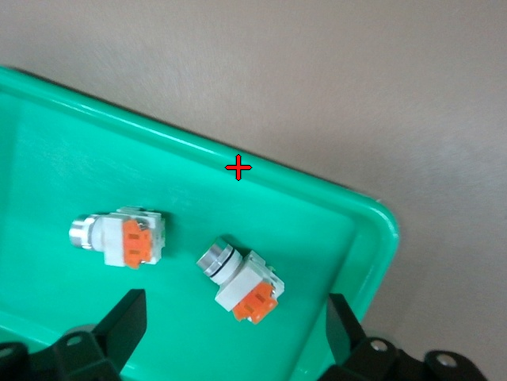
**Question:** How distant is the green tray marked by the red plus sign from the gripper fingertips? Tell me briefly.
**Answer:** 0.088 meters from the fingertips.

